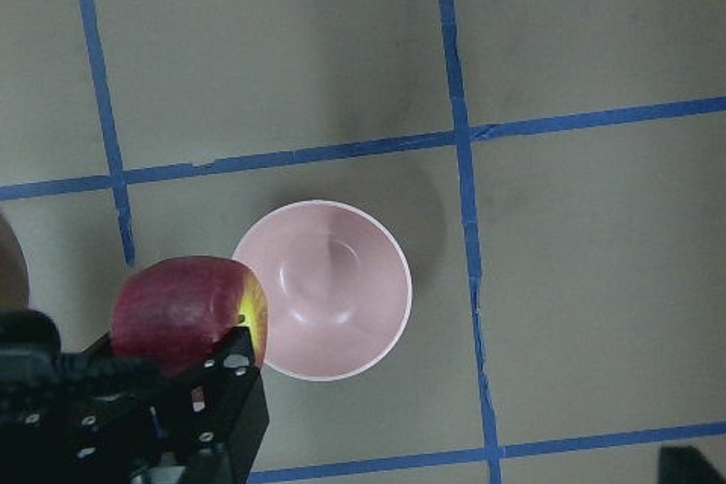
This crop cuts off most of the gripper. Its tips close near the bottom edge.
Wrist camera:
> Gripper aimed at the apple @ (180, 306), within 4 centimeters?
No.
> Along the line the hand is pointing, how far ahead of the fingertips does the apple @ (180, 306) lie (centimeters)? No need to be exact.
Approximately 16 centimeters.
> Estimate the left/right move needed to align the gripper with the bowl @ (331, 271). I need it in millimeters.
Approximately 55 millimeters left.
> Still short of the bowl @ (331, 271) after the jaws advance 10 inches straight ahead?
Yes.
